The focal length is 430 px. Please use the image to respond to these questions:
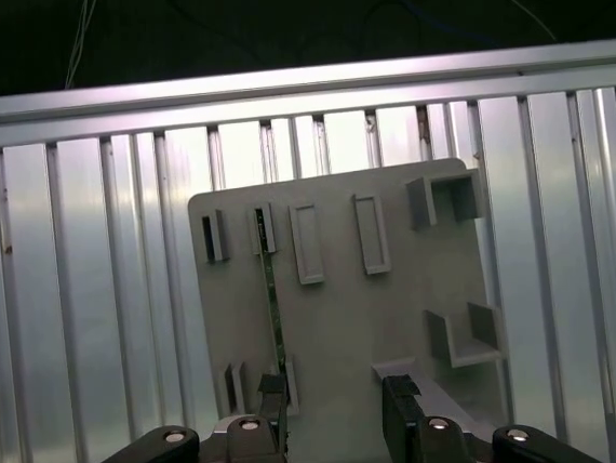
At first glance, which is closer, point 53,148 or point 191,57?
point 53,148

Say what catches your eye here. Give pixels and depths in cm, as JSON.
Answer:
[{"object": "green memory stick", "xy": [271, 308], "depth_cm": 29.6}, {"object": "grey plate", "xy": [385, 320], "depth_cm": 31.3}]

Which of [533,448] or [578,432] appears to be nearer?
[533,448]

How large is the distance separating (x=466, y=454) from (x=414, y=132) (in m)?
0.269

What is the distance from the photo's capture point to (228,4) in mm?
1147

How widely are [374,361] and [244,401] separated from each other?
96 millimetres

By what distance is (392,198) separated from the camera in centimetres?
31.5

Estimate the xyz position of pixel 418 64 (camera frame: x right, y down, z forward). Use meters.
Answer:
(0.085, -0.128, 0.325)

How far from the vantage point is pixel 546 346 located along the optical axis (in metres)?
0.325

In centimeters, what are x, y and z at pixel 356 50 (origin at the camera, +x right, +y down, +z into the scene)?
(13.0, -49.0, 115.0)

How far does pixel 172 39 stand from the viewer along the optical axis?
3.753ft

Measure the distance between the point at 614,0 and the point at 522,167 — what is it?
1.265 metres

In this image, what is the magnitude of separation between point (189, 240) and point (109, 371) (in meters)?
0.113

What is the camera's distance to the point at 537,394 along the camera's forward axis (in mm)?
323

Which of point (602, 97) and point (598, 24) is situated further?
point (598, 24)

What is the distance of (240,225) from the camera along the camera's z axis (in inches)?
12.23

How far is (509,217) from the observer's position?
1.071 feet

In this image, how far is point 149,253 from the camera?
31.8 cm
